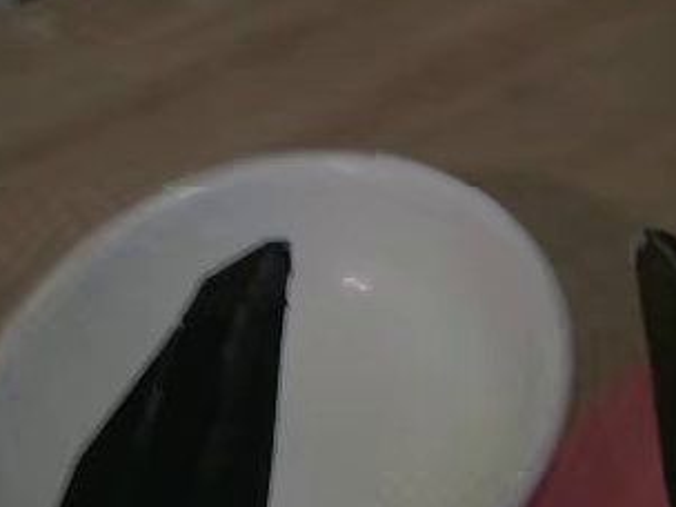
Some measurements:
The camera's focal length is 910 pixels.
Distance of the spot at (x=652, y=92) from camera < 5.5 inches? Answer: No.
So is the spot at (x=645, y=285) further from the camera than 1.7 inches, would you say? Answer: Yes.
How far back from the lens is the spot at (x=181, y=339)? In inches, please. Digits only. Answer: 3.5
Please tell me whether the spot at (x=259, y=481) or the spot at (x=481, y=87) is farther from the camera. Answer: spot at (x=481, y=87)
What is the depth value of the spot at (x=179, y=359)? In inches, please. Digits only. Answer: 3.3
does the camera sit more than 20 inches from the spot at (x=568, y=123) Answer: No.
